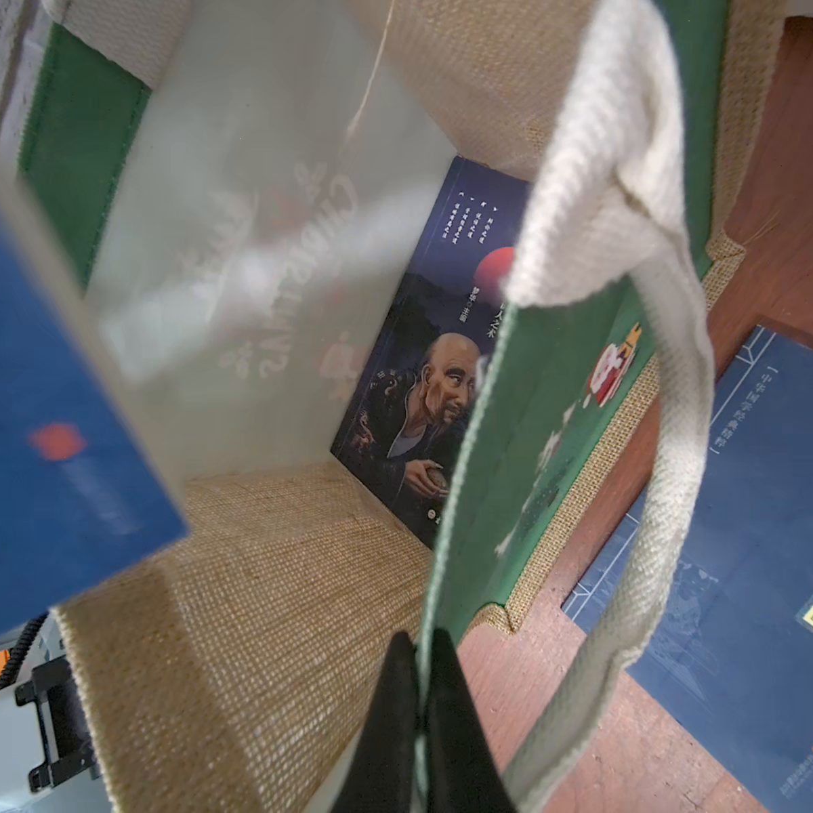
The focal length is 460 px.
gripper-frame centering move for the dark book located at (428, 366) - 0.5 cm left, 3.0 cm down
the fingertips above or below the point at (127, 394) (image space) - below
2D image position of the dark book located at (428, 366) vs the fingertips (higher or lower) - higher
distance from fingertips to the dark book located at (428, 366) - 22.9 cm
